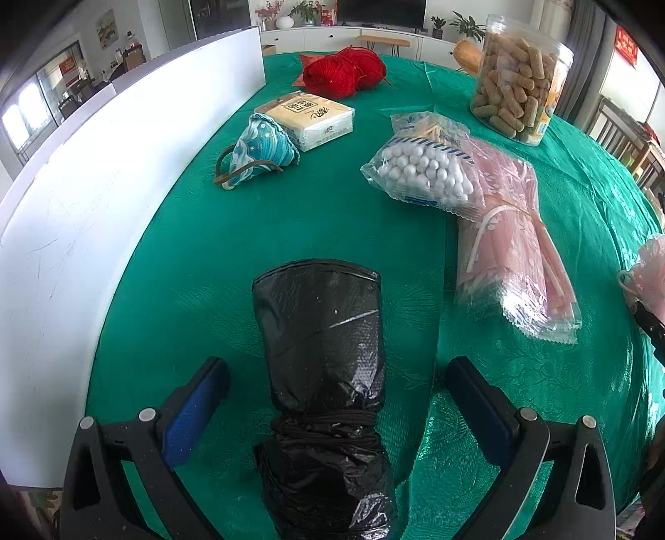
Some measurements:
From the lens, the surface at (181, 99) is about 142 millimetres away.
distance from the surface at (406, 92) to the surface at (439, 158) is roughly 225 millimetres
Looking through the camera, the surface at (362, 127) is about 202 millimetres away.
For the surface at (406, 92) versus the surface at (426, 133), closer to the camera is the surface at (426, 133).
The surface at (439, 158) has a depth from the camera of 121 millimetres.
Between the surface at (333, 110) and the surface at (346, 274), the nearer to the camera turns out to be the surface at (346, 274).
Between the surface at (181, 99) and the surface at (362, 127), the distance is 165 millimetres.
